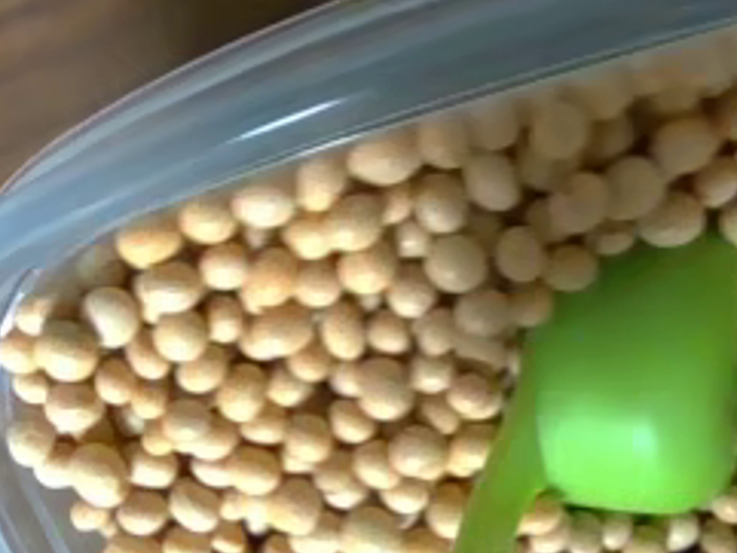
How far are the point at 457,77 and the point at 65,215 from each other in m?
0.045

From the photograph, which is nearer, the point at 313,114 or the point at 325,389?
the point at 313,114

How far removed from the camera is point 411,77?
102 millimetres

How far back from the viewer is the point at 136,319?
0.398 ft

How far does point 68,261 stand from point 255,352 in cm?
2.4

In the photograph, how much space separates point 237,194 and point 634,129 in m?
0.046

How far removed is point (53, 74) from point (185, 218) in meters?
0.080

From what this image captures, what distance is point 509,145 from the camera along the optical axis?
112 millimetres

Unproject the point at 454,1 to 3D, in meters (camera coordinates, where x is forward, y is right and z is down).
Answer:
(0.096, 0.008, -0.026)

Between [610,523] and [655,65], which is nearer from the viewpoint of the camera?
[655,65]

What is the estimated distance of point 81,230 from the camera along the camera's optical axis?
11.3cm

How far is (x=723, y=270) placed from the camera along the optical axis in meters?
0.115

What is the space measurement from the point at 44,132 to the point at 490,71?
11.1 cm

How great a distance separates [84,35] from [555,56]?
0.106 meters

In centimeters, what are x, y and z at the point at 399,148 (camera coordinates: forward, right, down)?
(11.1, 0.4, -1.4)

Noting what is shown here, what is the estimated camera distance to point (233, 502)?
132 millimetres

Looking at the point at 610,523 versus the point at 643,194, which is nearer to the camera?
the point at 643,194

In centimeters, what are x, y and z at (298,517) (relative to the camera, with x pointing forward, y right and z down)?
(13.0, -0.9, 3.2)

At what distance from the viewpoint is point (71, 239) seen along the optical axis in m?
0.114

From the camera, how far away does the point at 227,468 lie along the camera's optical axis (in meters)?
0.129

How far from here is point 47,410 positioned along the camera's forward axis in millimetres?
125
